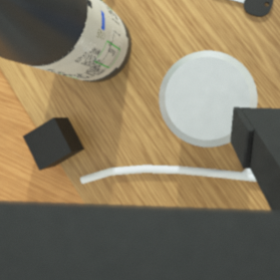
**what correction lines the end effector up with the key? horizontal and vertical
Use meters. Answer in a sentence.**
To center the key on the tool axis, the gripper moves 0.100 m right and 0.015 m up.

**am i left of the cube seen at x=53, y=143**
no

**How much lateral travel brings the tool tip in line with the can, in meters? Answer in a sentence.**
Lining my fingers up with the can takes a sideways move of 0.045 m right.

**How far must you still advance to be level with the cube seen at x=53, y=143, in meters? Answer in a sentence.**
Along the tool axis, the cube seen at x=53, y=143 sits beyond the tool tip by 0.201 m.

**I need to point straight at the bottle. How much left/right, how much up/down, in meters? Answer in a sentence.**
Before approaching the bottle, the arm must first move 0.048 m left and 0.023 m up.

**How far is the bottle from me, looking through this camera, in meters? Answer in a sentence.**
The camera sees the bottle at a depth of 0.215 m.

